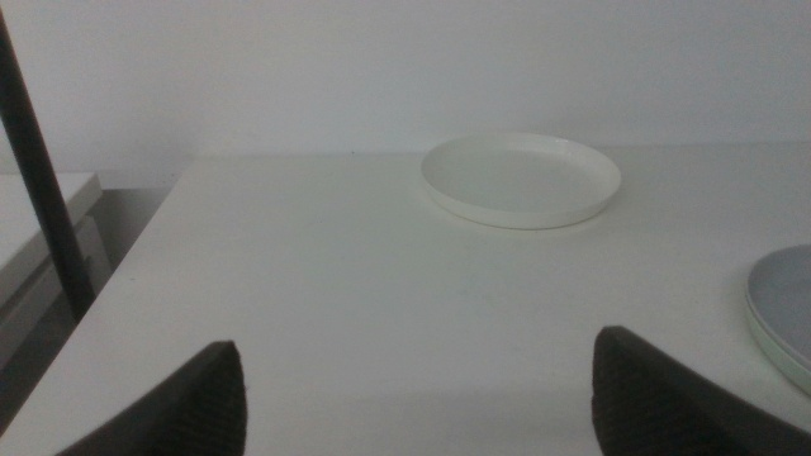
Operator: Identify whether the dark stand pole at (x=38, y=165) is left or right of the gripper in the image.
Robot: left
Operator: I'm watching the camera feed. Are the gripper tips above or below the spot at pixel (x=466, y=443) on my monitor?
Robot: above
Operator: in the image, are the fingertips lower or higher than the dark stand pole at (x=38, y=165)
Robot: lower
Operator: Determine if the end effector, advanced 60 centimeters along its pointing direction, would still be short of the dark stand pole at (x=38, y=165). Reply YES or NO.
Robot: NO
